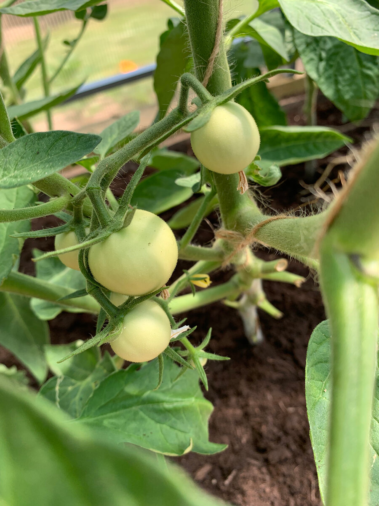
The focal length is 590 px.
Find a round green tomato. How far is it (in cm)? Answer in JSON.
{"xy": [136, 256], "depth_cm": 19.9}
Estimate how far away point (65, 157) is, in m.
0.201
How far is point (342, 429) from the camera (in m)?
0.152
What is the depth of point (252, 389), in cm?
39.1
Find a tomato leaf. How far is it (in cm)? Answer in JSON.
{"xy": [152, 410], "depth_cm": 28.3}
